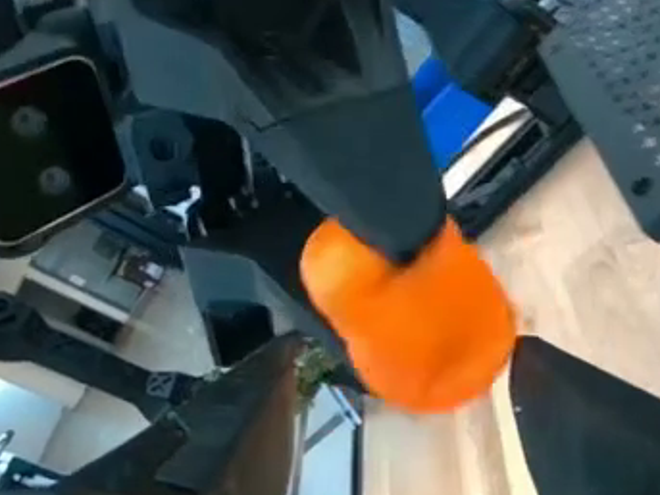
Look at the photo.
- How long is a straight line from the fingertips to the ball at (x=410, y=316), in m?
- 0.008 metres.
